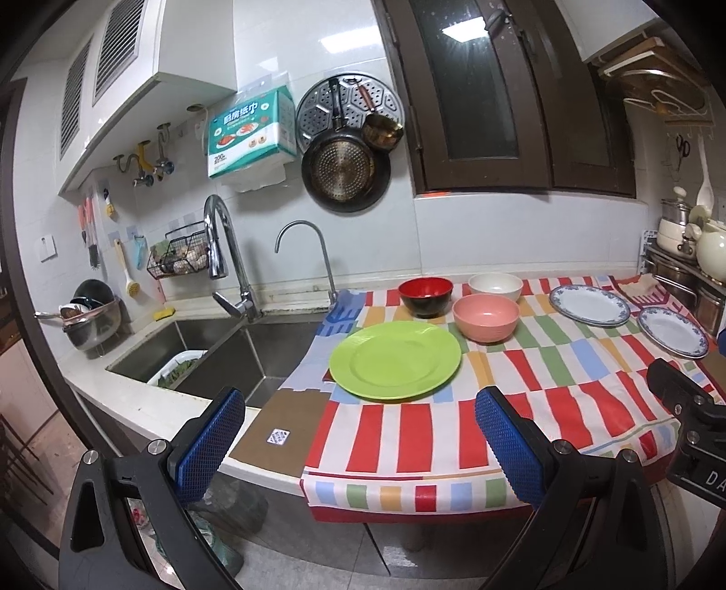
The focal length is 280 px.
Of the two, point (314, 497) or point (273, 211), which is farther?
point (273, 211)

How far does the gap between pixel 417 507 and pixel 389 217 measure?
629 mm

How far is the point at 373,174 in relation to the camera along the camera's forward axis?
23.83 inches

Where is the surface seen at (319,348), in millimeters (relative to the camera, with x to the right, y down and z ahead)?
(-82, 83, 566)

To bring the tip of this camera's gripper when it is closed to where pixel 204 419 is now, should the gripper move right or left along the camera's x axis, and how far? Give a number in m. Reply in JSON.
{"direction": "left", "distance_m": 0.056}

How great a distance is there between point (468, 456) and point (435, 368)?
166 mm

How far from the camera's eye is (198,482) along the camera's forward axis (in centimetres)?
6.7

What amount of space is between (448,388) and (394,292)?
369 millimetres

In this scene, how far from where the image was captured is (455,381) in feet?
1.28

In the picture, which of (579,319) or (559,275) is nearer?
(579,319)

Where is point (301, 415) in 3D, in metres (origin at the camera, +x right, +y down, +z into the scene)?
(-0.086, 0.157, 0.383)

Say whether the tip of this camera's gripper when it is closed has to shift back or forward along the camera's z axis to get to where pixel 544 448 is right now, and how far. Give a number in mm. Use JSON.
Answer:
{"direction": "back", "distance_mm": 66}

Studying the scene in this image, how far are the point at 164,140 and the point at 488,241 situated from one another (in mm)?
1054

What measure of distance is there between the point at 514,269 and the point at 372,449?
0.59 metres

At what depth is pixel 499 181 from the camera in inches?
22.77

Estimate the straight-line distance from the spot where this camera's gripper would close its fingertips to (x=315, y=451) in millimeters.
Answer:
238

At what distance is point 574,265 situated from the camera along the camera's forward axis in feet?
1.97

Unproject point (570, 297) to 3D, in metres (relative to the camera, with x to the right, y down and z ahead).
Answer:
(0.517, -0.027, 0.542)

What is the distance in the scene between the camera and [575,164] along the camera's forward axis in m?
0.54

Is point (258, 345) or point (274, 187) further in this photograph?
point (258, 345)

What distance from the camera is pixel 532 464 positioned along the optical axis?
6.2cm

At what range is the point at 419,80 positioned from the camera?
546 millimetres

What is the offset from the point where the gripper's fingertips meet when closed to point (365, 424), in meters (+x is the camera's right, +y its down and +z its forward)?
(0.008, 0.119, 0.217)

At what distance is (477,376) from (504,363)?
0.201 feet

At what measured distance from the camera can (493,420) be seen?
9.3 centimetres

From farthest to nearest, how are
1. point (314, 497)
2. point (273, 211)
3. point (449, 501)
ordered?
point (273, 211) → point (314, 497) → point (449, 501)

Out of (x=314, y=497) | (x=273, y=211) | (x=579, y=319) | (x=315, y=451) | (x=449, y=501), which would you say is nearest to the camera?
(x=449, y=501)
